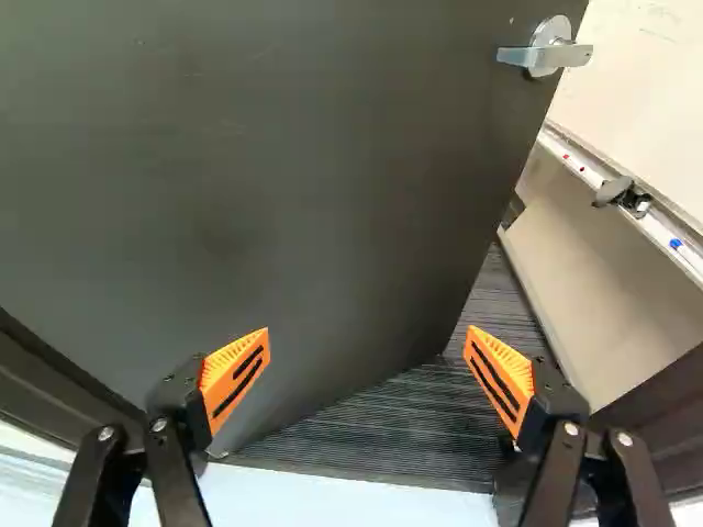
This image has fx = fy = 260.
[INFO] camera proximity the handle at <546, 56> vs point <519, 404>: point <519, 404>
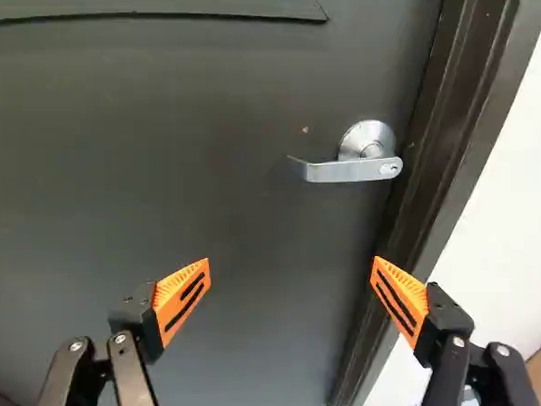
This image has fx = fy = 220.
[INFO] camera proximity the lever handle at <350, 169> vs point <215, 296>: lever handle at <350, 169>
